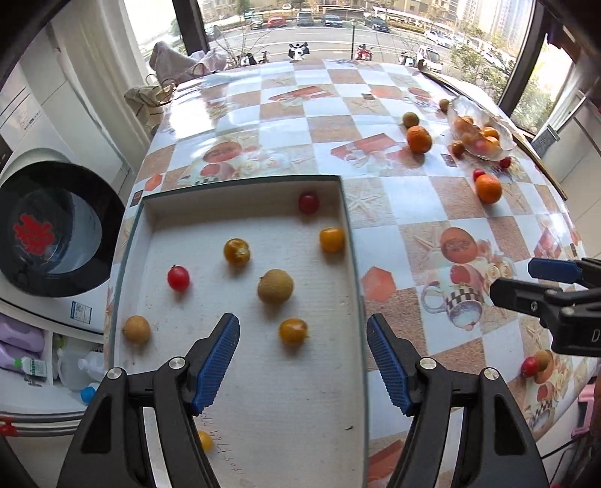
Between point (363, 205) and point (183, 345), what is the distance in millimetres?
216

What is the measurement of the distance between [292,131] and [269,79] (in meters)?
0.204

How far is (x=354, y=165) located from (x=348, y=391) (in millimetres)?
228

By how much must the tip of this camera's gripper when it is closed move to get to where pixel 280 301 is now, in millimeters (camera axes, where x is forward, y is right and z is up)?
(41, -16, 1)

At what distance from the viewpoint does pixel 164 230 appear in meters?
0.219

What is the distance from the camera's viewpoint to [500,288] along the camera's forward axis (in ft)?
0.345

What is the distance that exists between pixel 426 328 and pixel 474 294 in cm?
6.8

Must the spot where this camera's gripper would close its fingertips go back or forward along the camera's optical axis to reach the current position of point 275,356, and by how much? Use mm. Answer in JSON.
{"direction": "forward", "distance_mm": 36}

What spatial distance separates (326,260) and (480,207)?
211 mm

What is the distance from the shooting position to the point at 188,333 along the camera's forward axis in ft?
0.571

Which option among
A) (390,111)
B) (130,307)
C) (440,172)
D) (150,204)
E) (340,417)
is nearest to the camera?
(340,417)

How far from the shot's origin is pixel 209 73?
1.832ft

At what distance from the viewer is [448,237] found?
0.679ft

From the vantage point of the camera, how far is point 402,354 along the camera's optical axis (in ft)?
0.258

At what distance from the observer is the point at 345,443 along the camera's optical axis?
0.136m

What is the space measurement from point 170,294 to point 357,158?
0.249m

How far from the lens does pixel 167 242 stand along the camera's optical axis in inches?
8.39

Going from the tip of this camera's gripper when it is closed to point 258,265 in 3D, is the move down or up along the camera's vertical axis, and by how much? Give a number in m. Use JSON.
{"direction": "up", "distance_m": 0.027}

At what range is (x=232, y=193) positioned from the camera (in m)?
0.210

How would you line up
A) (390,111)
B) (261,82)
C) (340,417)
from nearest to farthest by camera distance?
(340,417)
(390,111)
(261,82)

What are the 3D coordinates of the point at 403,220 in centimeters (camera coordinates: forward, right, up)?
(21.6, 10.2, 3.7)

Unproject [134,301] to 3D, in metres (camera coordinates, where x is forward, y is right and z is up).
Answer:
(0.183, -0.167, -0.045)

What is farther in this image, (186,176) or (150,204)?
(186,176)

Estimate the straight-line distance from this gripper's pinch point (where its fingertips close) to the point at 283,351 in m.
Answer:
0.056

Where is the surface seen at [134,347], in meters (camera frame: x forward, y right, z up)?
(0.169, -0.164, -0.089)

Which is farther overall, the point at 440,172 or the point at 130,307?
the point at 440,172

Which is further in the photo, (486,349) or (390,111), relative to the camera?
(390,111)
